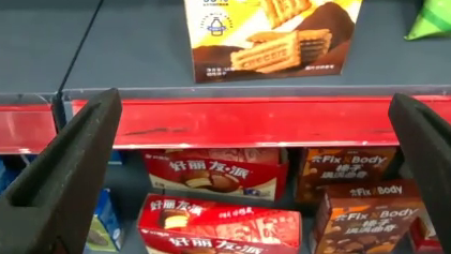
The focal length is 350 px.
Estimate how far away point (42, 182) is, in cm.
8.2
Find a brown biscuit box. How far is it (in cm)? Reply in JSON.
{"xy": [340, 165], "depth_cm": 56.5}
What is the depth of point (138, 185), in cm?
66.6
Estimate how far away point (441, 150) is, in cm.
9.2
